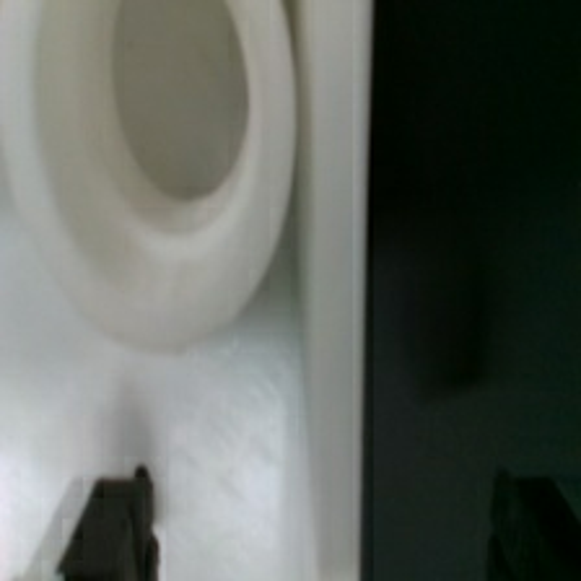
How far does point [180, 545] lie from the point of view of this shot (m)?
Point [180, 545] sits about 0.095 metres away.
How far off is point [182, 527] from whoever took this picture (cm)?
Roughly 9.4 centimetres.
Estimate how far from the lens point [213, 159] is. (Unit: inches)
The depth is 3.1 inches.
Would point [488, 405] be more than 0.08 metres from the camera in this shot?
yes
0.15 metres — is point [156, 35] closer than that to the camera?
yes
